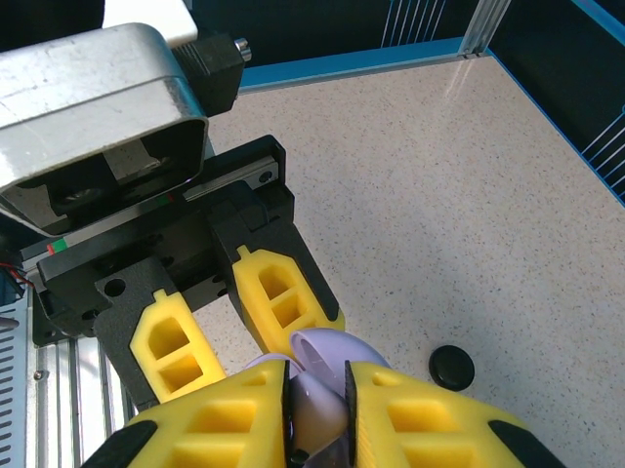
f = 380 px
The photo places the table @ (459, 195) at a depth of 0.56m.
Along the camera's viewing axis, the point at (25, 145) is 0.06m out.
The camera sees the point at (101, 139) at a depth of 0.07m.
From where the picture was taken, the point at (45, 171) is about 0.06m away.
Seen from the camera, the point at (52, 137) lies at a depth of 0.06m.
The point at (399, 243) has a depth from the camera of 0.51m.
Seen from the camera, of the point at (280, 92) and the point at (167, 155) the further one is the point at (280, 92).
